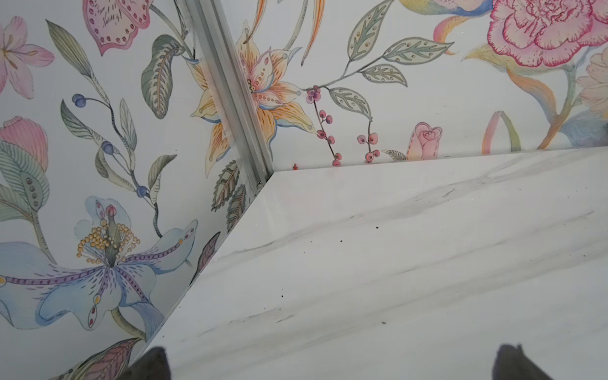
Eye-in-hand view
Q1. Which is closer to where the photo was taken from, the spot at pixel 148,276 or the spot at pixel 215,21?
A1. The spot at pixel 148,276, I think.

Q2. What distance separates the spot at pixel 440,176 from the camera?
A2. Roughly 41.2 centimetres.

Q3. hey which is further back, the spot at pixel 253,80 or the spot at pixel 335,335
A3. That's the spot at pixel 253,80.

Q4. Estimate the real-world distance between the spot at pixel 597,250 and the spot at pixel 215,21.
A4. roughly 50.2 centimetres

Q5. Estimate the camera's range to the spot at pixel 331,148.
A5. 54.1 centimetres or so.

